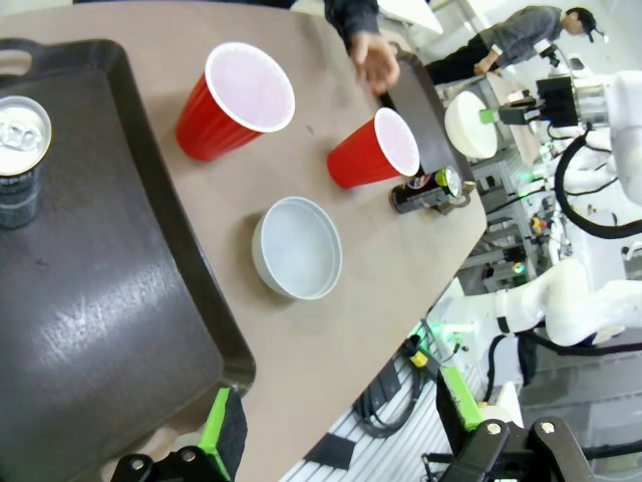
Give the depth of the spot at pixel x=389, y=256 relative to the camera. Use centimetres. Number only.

58.8

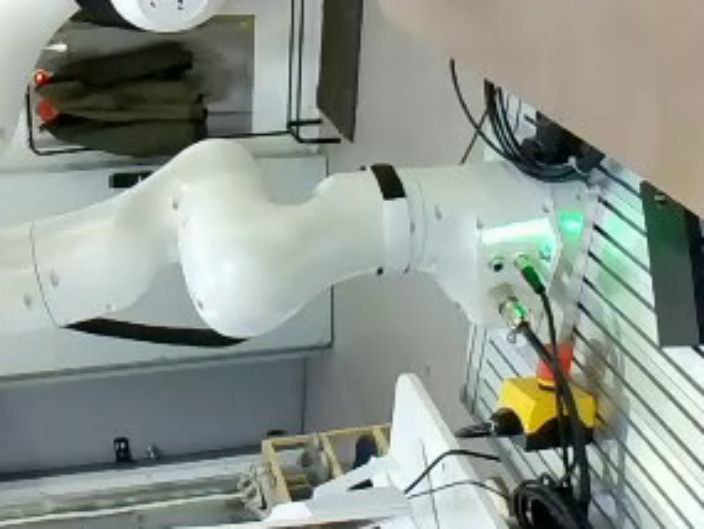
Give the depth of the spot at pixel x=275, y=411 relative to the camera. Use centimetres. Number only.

519.5

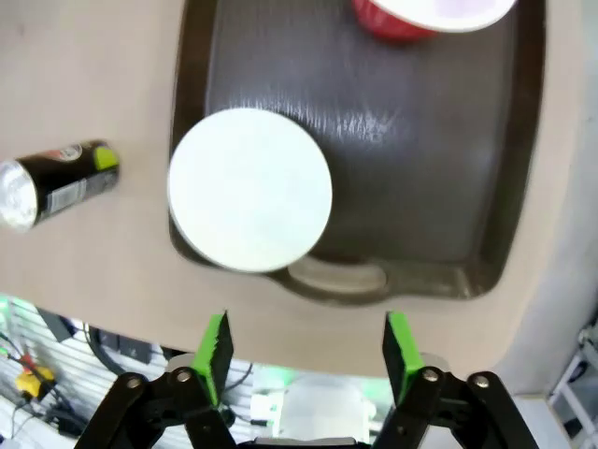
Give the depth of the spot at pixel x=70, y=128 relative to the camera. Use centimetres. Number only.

26.9

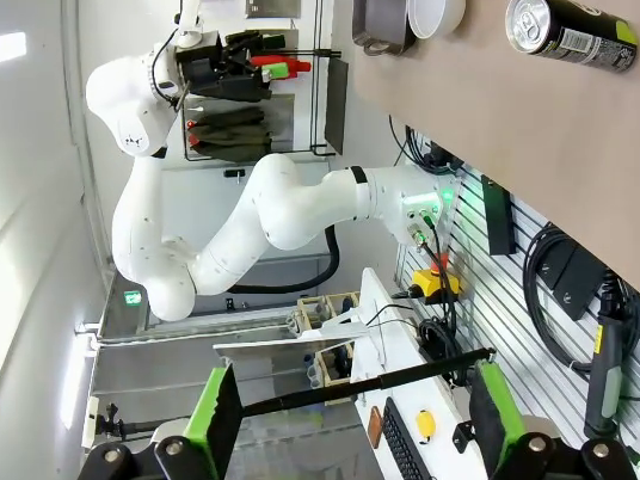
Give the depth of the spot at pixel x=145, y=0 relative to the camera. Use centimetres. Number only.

342.1

